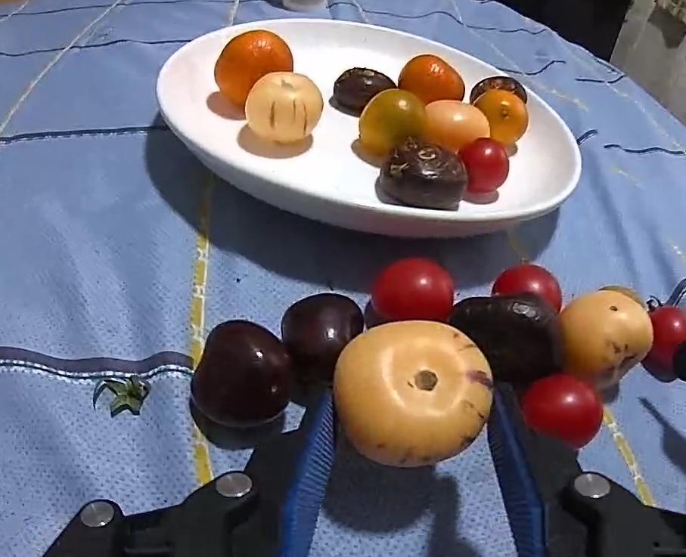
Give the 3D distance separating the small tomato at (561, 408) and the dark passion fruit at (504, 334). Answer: ~3.2 cm.
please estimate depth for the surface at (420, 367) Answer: ~11.2 cm.
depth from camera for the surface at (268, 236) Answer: ~20.7 cm.
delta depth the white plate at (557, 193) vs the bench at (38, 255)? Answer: ~3.2 cm.
